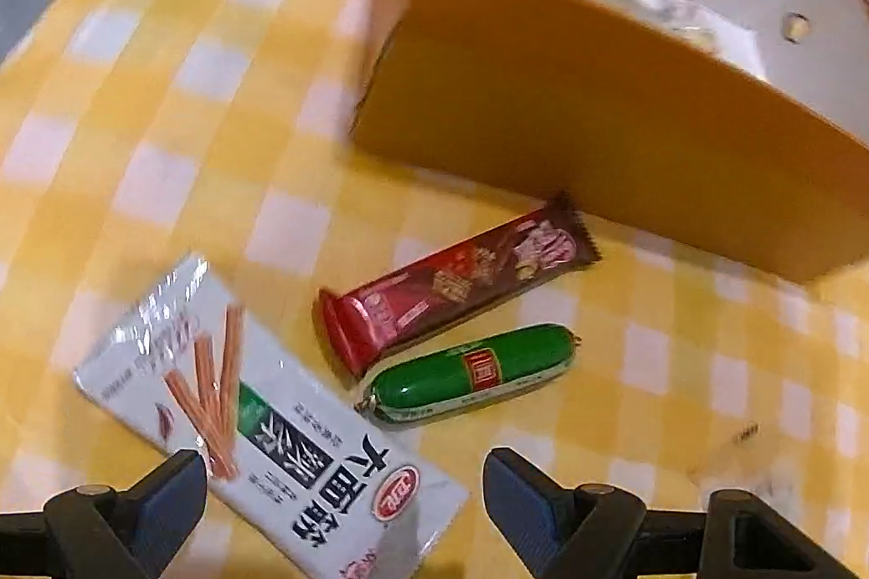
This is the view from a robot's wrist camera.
Input: Which side of the white stick-snack packet at [266, 432], left or right from the camera's view, is farther from the red-brown bar for a hand to reach in?
Output: left
Input: Should a gripper that must stay clear of the green sausage avoid moving right from the white stick-snack packet at [266, 432], as seen by the camera?
Output: yes
Input: Would someone who claims the orange box at [634, 139] lies left of the image centre be mistaken?
Output: yes
